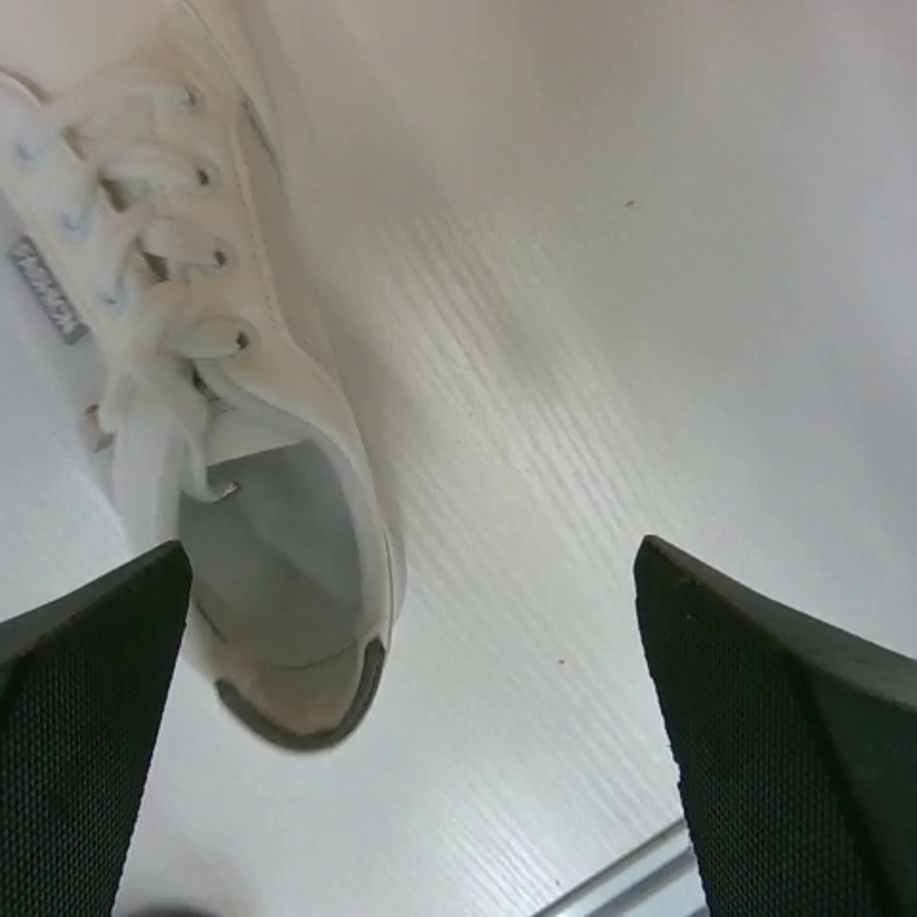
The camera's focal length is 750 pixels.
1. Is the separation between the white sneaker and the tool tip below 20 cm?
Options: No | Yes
Yes
